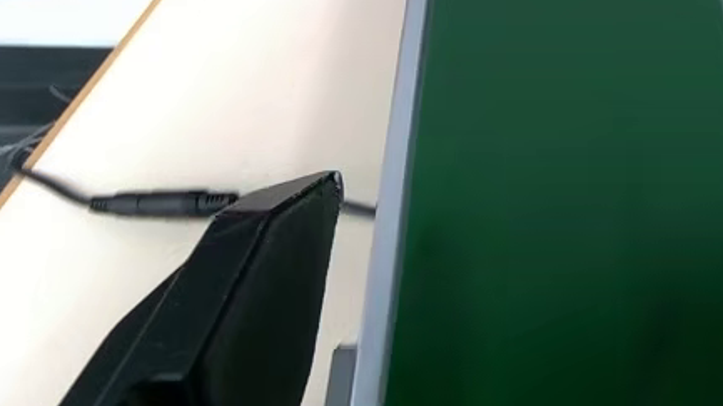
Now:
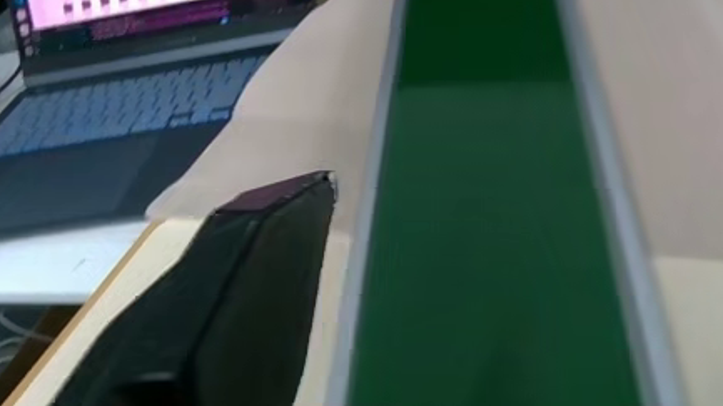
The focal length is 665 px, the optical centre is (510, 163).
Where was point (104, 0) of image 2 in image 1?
out of view
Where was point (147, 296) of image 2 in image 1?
on the gripper
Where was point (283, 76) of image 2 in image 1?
out of view
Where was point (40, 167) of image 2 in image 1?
out of view
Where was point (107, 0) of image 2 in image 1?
out of view
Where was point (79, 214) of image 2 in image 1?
out of view
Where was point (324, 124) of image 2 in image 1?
out of view
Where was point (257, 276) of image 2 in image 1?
on the gripper
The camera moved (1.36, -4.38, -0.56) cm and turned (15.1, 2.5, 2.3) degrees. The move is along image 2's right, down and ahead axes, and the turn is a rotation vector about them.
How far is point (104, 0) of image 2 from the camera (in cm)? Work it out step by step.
Match in image 1: out of view, so can't triangulate
Depth ≈ 62.7 cm
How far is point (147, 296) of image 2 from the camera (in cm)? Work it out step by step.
Match in image 1: it moves with the camera, so can't triangulate
Depth ≈ 6.7 cm
